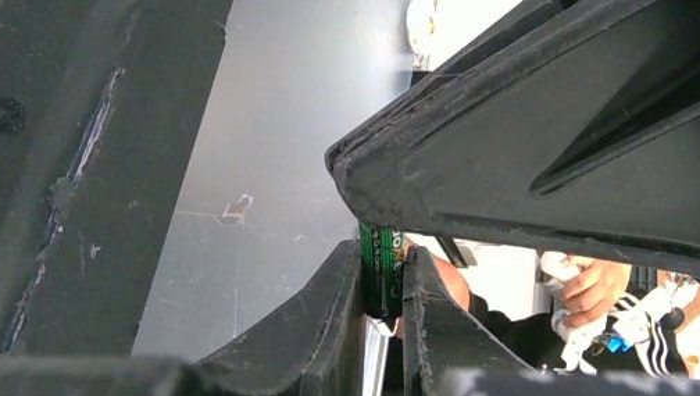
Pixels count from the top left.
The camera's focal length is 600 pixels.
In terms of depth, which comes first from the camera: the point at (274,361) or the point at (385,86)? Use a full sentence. Of the point at (274,361) and the point at (385,86), the camera is closer to the point at (274,361).
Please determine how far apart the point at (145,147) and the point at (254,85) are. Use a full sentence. The segment joining the point at (145,147) and the point at (254,85) has a length of 11.9 cm.
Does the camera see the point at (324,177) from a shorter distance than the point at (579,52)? no
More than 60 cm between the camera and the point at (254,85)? no
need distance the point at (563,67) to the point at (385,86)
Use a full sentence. distance from the point at (563,67) to the point at (385,86) is roughly 59.2 cm
